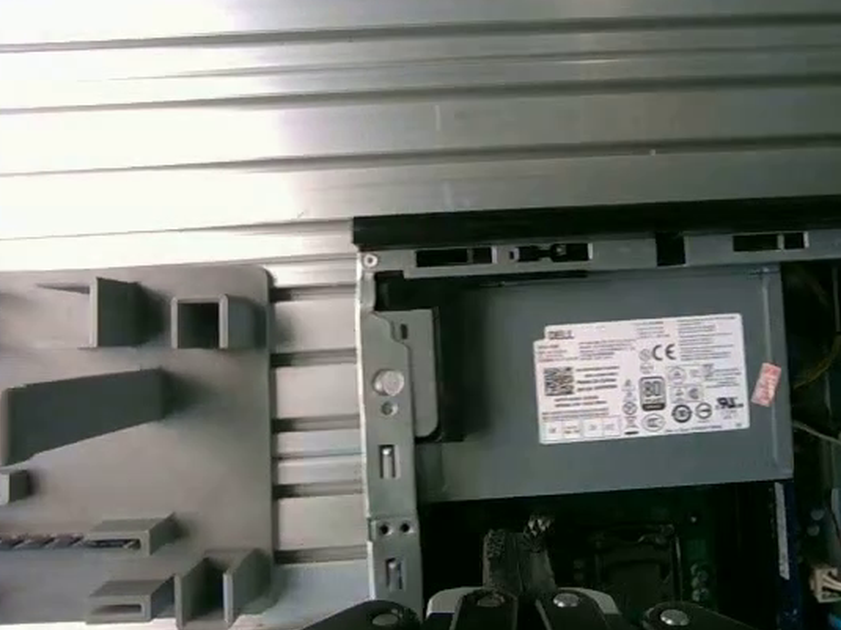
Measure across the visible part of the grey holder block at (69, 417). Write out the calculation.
Actual size: about 2.9 cm
Edge pixels: (65, 380), (73, 442)
Size in the image = sqrt((73 - 65)^2 + (442 - 380)^2) = 63 px
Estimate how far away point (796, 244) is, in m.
0.221
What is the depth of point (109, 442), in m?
0.365
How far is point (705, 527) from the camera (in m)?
0.369
